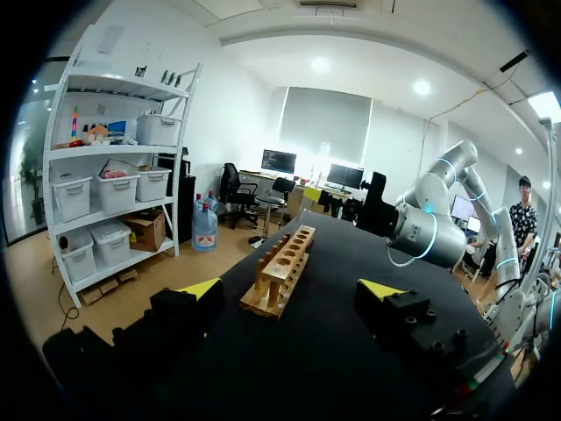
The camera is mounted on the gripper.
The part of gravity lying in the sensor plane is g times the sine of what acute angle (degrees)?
76 deg
